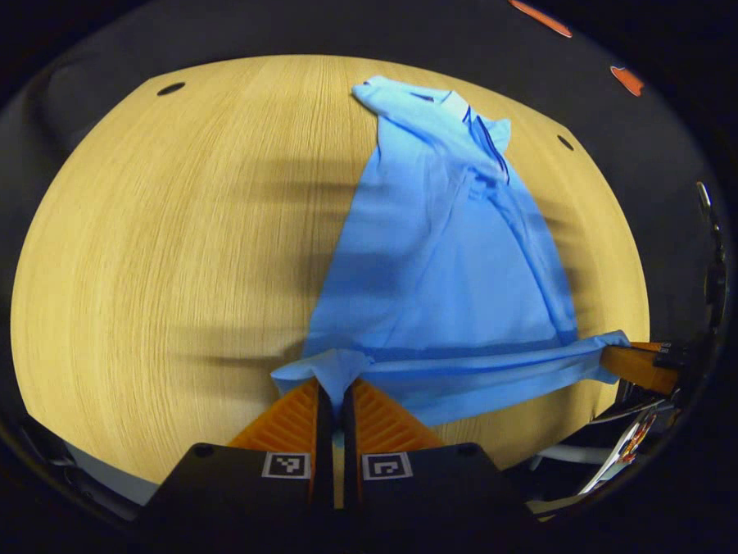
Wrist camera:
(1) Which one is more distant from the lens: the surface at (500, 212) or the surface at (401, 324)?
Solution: the surface at (500, 212)
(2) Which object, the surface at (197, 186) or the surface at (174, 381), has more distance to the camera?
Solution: the surface at (197, 186)
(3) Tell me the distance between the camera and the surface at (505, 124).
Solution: about 12.3 inches
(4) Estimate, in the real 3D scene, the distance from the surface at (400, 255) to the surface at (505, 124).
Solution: about 13.2 inches
